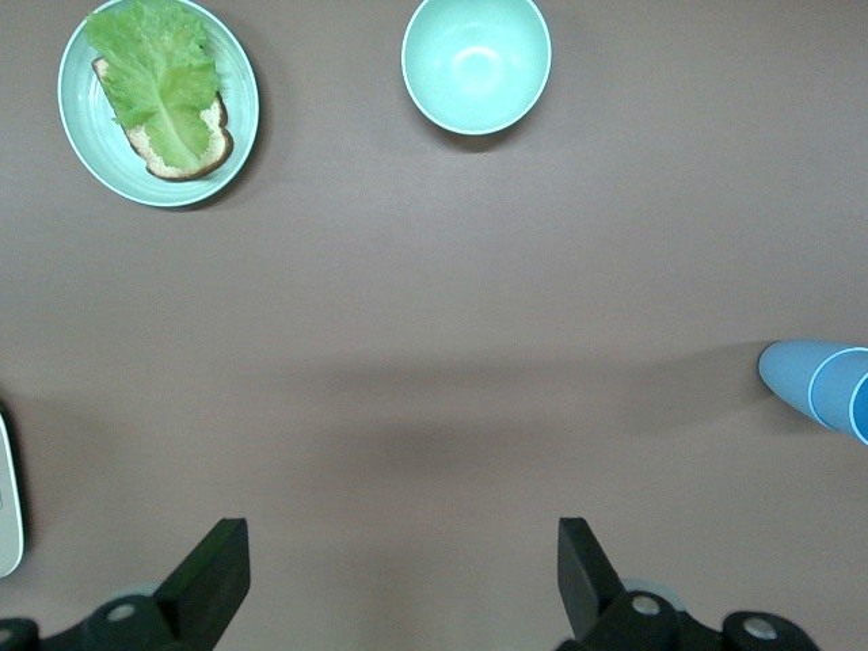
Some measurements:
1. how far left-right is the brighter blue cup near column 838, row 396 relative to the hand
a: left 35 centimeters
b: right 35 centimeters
b
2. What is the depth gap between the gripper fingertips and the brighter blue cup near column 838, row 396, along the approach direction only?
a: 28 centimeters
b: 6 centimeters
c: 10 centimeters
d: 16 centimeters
a
